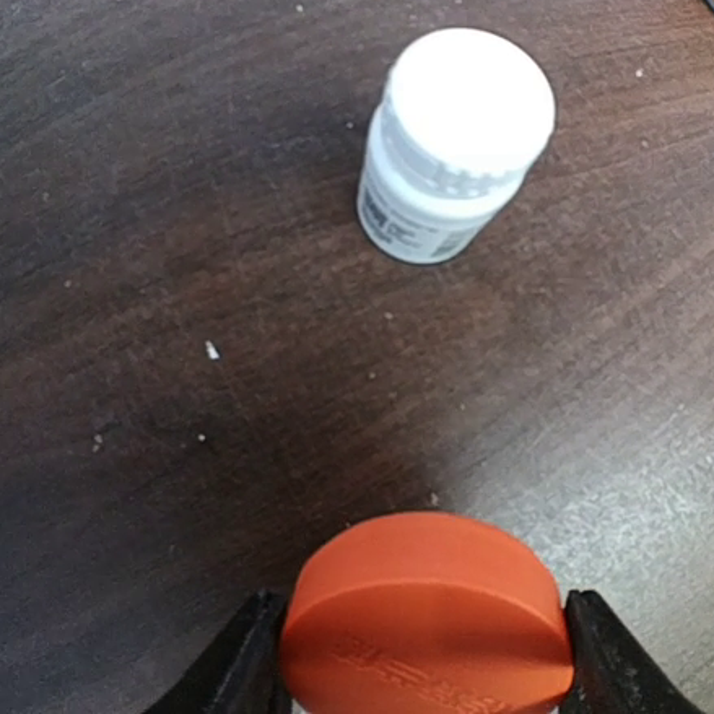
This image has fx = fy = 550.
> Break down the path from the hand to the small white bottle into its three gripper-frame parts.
0.2 inches to the right; 3.3 inches up; 1.2 inches forward
